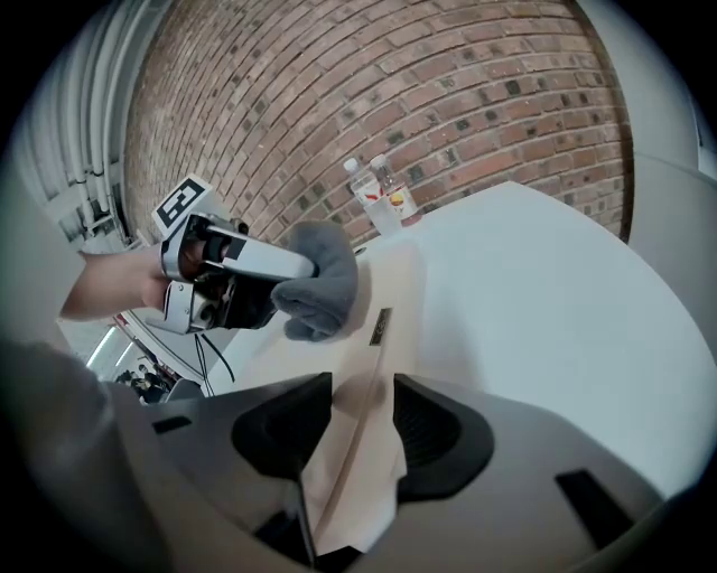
Operator: Figure out whether the spot at pixel (355, 174) or the spot at pixel (467, 367) is nearer the camera.
Robot: the spot at pixel (467, 367)
Operator: The spot at pixel (307, 422) closer than 5 cm to the lens? True or false?
Robot: false
Operator: Distance of the spot at pixel (362, 225) relative to the spot at pixel (355, 174)?
Robot: ~18.5 cm
Operator: Is the distance from the camera to the spot at pixel (366, 170) greater than the distance to the spot at pixel (487, 315)? True or false?
Robot: true
Operator: Depth check: is the spot at pixel (362, 225) in front of the spot at pixel (342, 368) from the camera's point of view? True or false?
Robot: false
